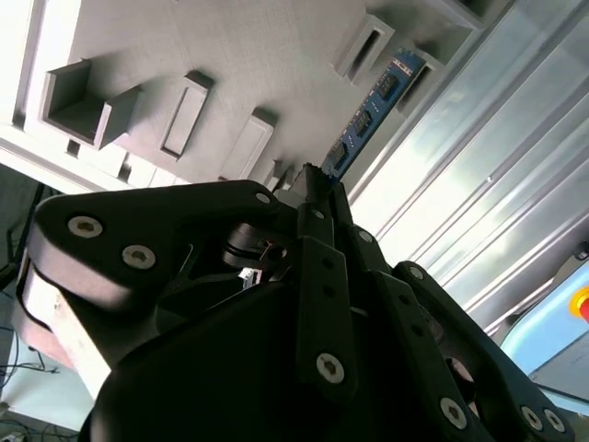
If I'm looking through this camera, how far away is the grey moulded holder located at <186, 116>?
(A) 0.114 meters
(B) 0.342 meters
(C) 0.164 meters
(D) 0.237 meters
D

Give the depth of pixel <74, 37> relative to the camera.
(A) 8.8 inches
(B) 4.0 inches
A

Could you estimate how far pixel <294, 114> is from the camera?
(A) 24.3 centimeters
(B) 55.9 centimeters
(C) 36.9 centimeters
A

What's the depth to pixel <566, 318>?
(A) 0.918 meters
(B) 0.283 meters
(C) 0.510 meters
B

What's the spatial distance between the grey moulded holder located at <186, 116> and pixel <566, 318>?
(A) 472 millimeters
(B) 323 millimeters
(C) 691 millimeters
B

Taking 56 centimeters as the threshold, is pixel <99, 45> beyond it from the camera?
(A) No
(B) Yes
A

